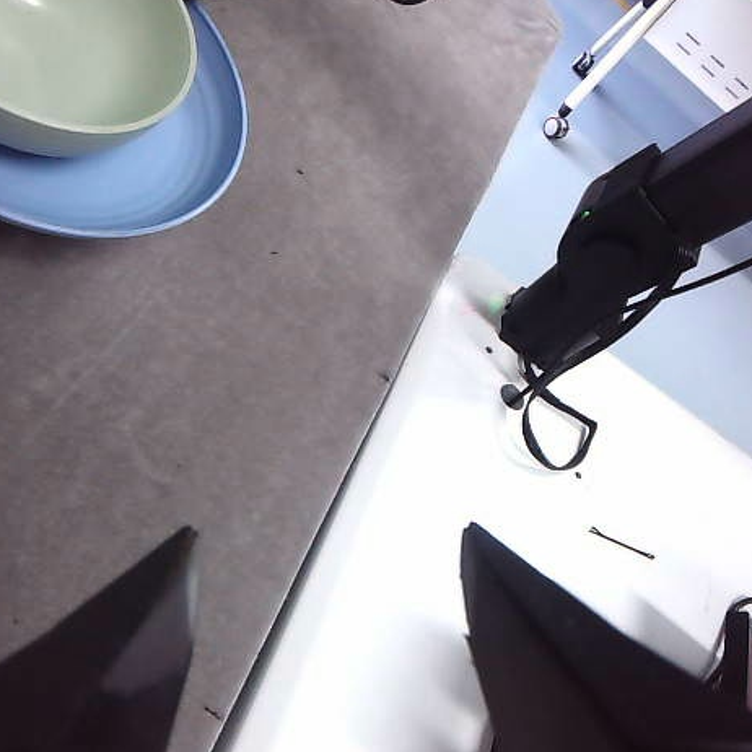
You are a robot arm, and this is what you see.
Operator: What's the distance from the claw tips to the blue plate at (148, 184)? Give it in cm.
Robot: 36.4cm.
Operator: What's the distance from the claw tips to the bowl at (57, 65)? Give it in cm.
Robot: 38.9cm.
